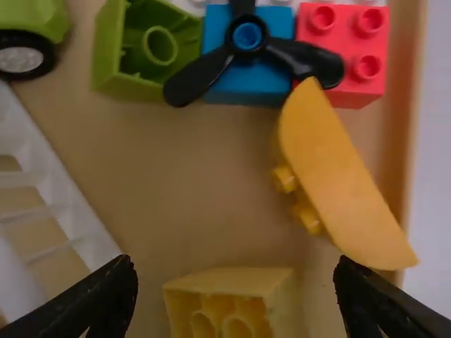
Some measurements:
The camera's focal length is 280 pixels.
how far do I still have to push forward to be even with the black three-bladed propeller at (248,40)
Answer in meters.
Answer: Roughly 0.032 meters.
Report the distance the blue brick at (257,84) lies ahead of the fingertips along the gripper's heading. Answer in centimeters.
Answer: Roughly 3.2 centimeters.
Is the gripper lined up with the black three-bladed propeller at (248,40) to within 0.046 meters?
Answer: No.
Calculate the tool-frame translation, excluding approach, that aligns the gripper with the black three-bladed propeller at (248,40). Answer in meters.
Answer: 0.005 meters to the right / 0.072 meters up.
